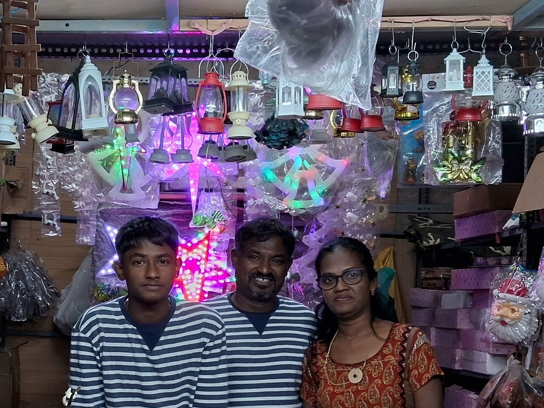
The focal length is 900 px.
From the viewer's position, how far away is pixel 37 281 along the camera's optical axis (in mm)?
5608

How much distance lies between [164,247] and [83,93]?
22.9 inches

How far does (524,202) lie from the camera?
4.09 metres

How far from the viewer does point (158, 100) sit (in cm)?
315

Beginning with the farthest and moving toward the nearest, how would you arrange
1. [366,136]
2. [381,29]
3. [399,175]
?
[399,175], [366,136], [381,29]

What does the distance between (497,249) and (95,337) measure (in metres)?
2.32

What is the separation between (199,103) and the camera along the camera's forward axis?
3.33 meters

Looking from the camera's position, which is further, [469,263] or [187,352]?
[469,263]

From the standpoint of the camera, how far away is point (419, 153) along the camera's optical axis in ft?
15.1

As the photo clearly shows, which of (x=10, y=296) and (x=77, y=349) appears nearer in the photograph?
(x=77, y=349)

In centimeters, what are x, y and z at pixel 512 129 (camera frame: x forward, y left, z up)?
(475, -118, 36)

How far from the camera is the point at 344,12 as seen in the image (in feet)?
6.63

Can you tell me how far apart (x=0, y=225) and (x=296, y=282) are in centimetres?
190

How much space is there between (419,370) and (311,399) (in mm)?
372

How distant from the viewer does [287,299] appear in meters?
3.31

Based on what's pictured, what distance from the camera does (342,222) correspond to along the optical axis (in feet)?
16.3

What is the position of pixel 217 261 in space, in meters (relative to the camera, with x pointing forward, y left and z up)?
(5.21, 0.32, -0.34)

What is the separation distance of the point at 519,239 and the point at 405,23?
4.90ft

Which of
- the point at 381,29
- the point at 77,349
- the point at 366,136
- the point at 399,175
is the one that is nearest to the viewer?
the point at 77,349

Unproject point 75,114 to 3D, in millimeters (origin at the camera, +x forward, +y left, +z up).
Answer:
(2962, 657, 300)

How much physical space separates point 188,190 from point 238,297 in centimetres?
187

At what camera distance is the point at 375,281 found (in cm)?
322
